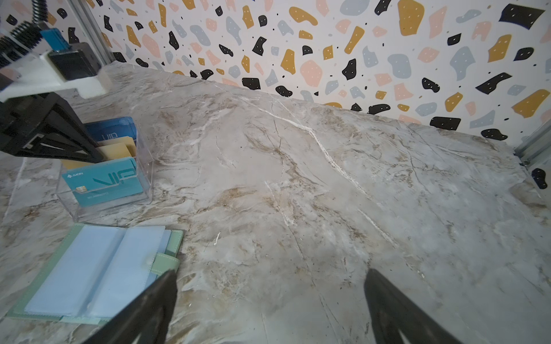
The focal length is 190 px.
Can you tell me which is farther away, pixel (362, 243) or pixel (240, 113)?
Pixel (240, 113)
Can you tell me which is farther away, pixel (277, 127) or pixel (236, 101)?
Pixel (236, 101)
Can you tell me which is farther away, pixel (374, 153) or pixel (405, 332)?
Pixel (374, 153)
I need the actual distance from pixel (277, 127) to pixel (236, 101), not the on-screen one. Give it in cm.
14.6 centimeters
